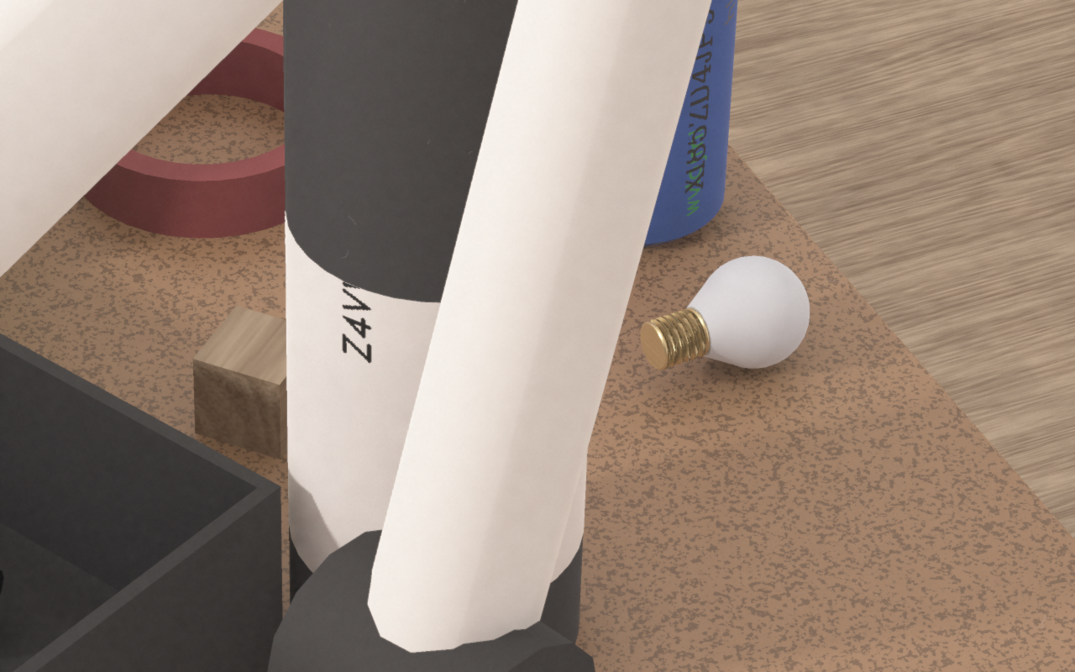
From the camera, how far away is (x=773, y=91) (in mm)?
2800

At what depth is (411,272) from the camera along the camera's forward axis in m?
1.135

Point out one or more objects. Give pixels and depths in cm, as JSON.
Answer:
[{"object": "bulb", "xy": [734, 318], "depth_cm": 134.8}]

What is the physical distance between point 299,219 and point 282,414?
17.6cm

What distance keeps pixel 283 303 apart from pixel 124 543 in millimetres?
158

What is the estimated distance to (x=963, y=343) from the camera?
8.499 feet

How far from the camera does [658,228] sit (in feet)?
4.629

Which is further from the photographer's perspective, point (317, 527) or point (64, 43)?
point (317, 527)

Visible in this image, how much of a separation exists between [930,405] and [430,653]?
1.111 feet

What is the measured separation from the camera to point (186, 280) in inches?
55.13

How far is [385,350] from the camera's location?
1.154 meters

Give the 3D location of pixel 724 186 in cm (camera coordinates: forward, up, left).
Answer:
(143.0, 5.1, -6.4)

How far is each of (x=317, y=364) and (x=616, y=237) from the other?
17.7cm

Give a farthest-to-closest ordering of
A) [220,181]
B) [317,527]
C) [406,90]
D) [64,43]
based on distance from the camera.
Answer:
[220,181]
[317,527]
[406,90]
[64,43]

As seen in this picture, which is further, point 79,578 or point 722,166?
point 722,166

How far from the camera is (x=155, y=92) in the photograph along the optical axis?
0.835 m

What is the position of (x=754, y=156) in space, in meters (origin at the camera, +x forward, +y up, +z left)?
(2.741, 0.118, -0.142)

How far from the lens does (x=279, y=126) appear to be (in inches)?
57.97
